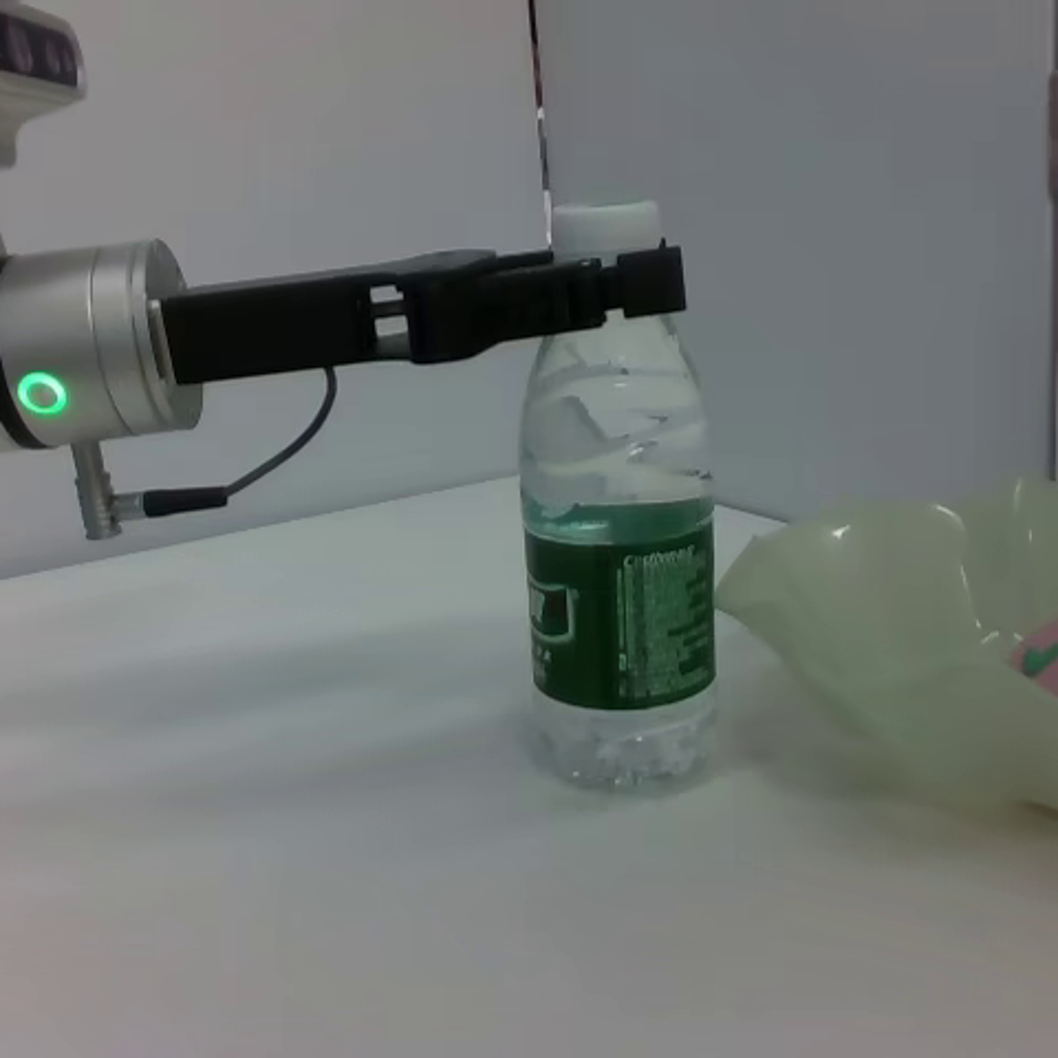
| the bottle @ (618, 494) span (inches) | 5.8 |
